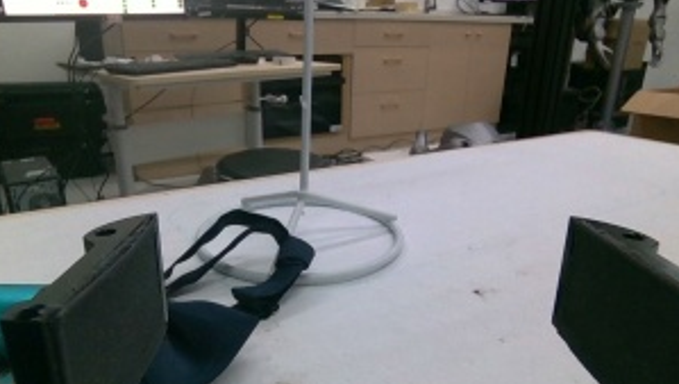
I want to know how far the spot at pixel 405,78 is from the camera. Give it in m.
~3.209 metres
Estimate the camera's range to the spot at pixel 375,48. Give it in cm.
~303.1 centimetres
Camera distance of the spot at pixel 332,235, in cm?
~34.0 centimetres
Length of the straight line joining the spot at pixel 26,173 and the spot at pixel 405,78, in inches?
~91.1 inches
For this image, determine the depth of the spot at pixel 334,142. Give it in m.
~3.053 metres
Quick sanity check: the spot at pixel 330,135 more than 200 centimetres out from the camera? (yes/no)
yes
